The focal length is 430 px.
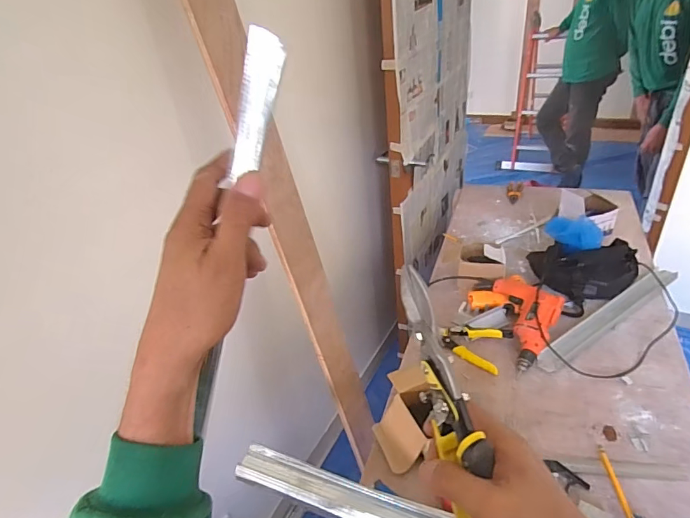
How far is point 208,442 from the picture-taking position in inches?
41.16

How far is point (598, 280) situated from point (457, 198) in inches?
26.82

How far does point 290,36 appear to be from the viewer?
3.792ft

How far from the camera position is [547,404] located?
35.39 inches

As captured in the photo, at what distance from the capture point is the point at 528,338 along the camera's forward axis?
3.248ft

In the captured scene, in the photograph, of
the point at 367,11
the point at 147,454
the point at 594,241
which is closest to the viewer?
the point at 147,454

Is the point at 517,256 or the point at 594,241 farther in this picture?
the point at 517,256

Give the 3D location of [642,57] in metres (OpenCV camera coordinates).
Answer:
(1.209, -0.818, 1.793)

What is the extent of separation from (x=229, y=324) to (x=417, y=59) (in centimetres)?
115.1

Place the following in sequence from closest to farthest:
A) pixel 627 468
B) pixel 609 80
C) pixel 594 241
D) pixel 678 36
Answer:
pixel 627 468 < pixel 594 241 < pixel 678 36 < pixel 609 80

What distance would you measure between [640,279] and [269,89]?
3.786 ft

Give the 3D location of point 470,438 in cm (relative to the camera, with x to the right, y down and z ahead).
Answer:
(9.3, 13.2, 31.9)

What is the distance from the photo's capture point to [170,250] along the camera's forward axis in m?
0.31

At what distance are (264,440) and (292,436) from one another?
0.354 ft

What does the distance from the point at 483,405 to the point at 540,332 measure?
0.21m

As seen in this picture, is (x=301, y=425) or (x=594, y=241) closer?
(x=594, y=241)

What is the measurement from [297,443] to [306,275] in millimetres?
656

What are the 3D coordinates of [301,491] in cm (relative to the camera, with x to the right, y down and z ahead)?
(-7.6, 40.1, 74.1)

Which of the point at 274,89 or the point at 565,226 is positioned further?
the point at 565,226

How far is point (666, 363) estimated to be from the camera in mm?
948

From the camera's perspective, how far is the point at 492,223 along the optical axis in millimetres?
1490

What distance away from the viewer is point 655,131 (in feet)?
5.73

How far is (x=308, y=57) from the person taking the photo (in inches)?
48.06
